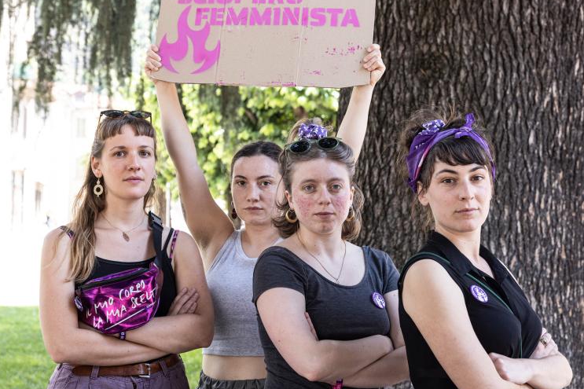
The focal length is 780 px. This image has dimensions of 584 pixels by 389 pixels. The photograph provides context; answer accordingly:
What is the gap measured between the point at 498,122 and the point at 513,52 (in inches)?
10.7

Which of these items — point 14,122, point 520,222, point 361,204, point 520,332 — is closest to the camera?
point 520,332

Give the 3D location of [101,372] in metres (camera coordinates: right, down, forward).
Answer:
(-0.54, 0.50, 2.20)

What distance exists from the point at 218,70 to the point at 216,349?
870mm

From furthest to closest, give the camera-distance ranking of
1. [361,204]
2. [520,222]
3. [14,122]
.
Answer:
[14,122]
[520,222]
[361,204]

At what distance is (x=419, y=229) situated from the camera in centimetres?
305

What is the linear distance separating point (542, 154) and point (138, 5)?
3.07 m

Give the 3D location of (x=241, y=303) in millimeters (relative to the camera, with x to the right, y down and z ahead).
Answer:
(-156, 339, 2416)

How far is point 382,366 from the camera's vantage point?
1.95 metres

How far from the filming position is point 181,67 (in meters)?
2.45

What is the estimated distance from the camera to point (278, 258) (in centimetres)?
199

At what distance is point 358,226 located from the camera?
2246 millimetres

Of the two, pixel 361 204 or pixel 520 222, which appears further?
pixel 520 222

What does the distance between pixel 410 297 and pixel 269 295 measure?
0.35 m

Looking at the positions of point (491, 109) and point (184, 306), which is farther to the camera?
point (491, 109)

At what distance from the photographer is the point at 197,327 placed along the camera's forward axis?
2.29 meters

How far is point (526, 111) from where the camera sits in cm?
294

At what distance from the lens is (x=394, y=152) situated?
3128 mm

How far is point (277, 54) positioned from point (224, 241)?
644 mm

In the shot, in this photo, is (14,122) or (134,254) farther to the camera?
(14,122)

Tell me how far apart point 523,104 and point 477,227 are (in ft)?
3.88

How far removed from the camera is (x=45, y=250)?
2238 millimetres

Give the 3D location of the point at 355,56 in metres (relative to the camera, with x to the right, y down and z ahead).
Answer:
(0.19, -0.42, 2.36)
